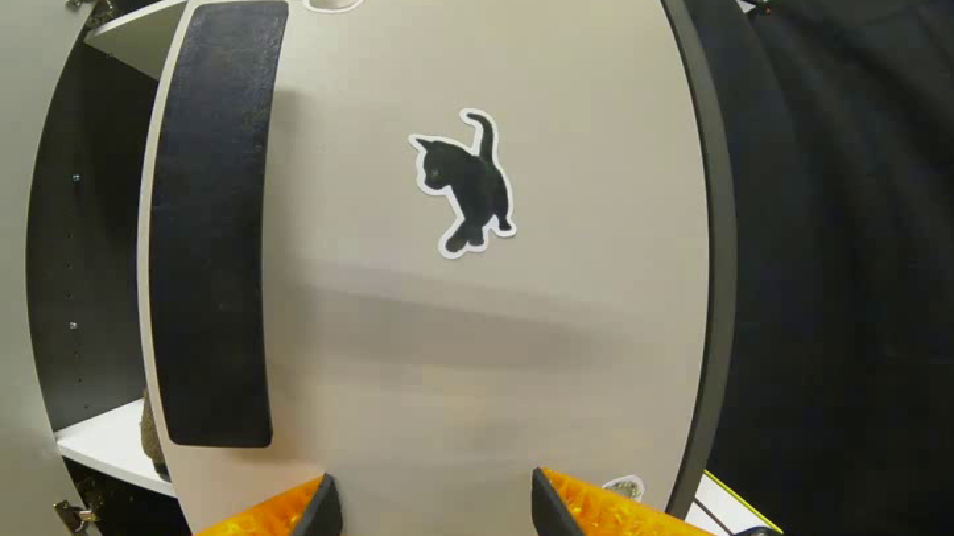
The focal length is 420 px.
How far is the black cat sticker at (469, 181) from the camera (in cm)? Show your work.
Real span ≈ 2.9 cm
Edges: (423, 193), (504, 172)
Apparent span = √((504 − 423)² + (193 − 172)²) = 84 px
Distance = focal length × real span ÷ apparent span = 420 × 2.9 ÷ 84 = 14.5 cm
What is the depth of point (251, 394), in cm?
11.9
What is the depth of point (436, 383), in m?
0.142
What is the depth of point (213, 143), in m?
0.112
